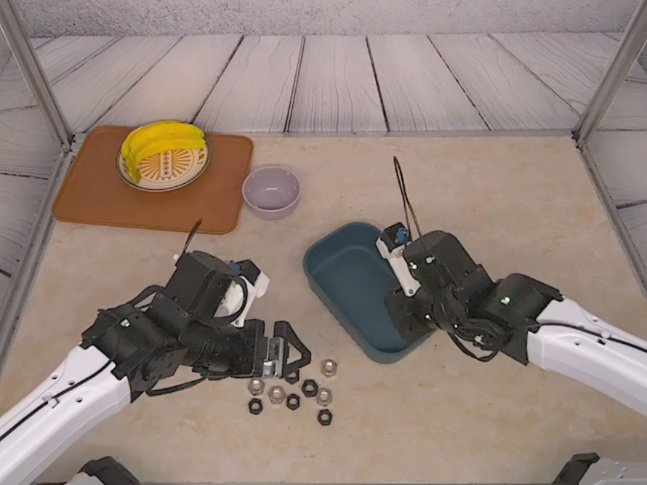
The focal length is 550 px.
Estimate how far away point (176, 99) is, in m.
1.199
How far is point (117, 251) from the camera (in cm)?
104.8
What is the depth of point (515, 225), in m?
1.079
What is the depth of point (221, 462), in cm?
80.6
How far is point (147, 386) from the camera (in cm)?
54.8
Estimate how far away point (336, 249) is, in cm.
100.8
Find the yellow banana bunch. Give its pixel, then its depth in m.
(140, 141), 1.151 m
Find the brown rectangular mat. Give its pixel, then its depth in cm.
(94, 188), 112.9 cm
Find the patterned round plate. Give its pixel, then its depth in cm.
(169, 171), 115.8 cm
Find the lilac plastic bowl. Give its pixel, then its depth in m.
(269, 192), 1.090 m
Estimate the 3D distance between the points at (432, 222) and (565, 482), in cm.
52.5
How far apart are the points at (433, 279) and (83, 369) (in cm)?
37.8
